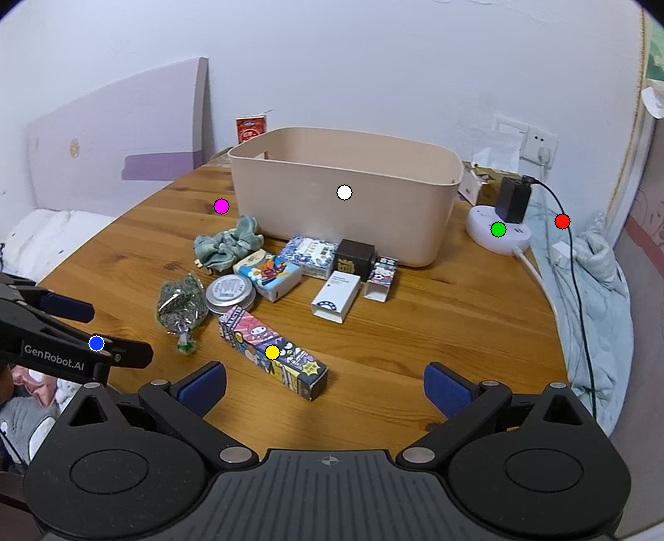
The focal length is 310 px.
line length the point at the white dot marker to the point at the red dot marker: 64.9 centimetres.
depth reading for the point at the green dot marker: 40.8 centimetres.
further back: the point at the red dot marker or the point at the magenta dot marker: The point at the red dot marker.
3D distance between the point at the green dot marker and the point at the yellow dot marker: 36.9 centimetres.
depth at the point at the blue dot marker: 14.3 centimetres.
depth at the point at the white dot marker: 31.7 centimetres.
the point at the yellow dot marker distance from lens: 24.5 centimetres.
